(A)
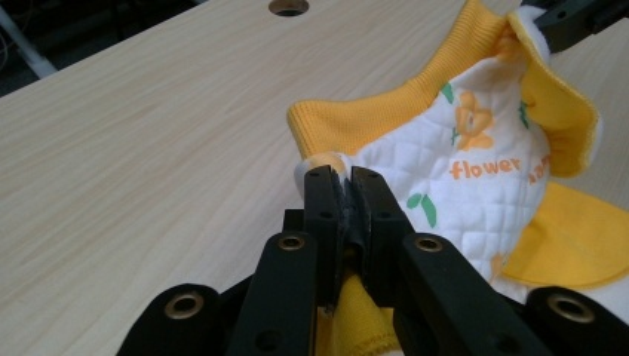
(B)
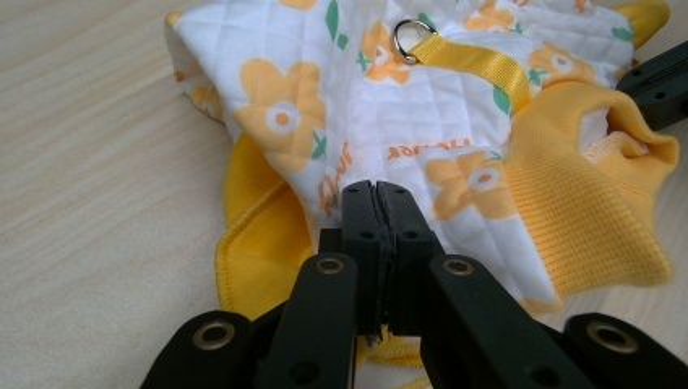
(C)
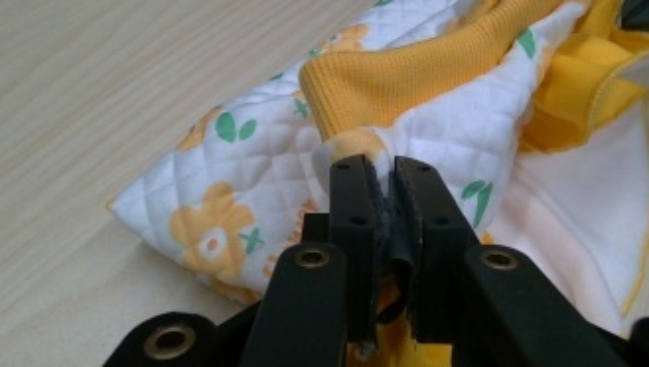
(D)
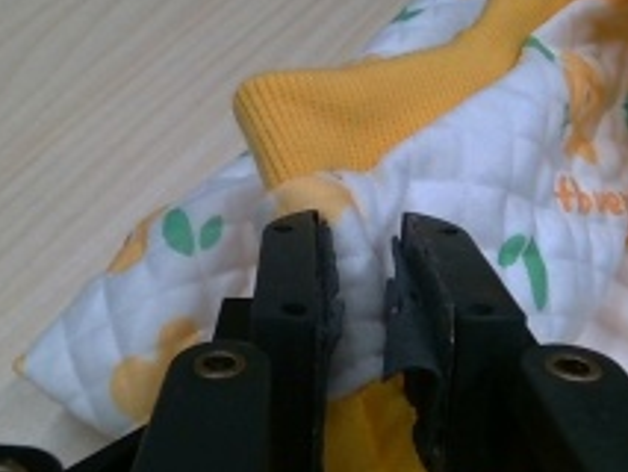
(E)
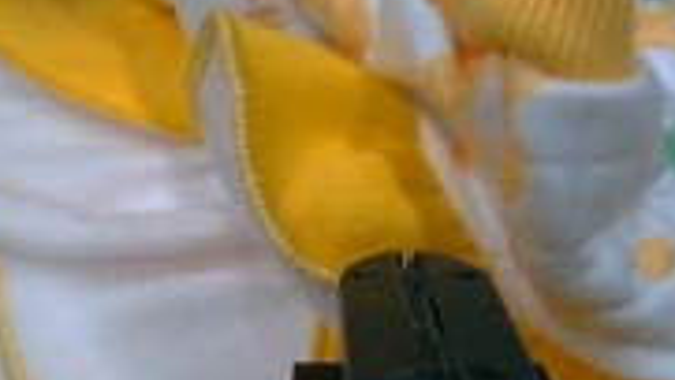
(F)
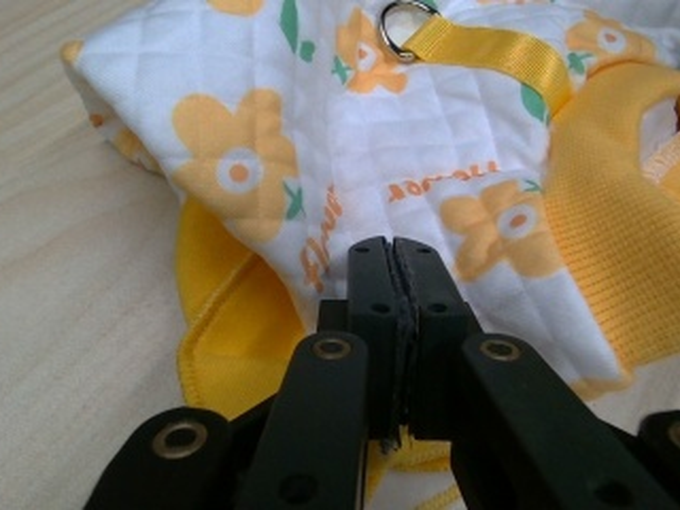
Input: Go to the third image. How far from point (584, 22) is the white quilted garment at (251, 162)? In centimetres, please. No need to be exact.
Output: 12
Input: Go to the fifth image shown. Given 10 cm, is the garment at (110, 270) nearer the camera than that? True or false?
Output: False.
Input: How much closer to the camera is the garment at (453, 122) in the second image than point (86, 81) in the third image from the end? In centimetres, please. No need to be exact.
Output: 10
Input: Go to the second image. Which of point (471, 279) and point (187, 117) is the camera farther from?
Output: point (187, 117)
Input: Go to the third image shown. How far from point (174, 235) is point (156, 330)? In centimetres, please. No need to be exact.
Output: 9
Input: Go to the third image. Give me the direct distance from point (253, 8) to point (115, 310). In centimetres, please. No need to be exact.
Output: 17
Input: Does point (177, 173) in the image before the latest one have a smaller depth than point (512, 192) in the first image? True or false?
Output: False.
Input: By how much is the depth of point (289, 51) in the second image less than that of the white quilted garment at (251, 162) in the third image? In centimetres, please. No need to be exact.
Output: 5
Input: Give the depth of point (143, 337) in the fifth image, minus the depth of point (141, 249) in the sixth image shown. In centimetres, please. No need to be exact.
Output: 5
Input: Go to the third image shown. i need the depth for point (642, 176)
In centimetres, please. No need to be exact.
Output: 20
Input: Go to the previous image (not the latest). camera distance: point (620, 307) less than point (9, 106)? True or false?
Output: True.
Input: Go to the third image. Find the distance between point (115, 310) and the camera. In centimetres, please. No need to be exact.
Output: 15
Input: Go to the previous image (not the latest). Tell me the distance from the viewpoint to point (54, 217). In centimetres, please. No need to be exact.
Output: 18
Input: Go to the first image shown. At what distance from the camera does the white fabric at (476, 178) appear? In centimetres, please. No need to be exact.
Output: 12
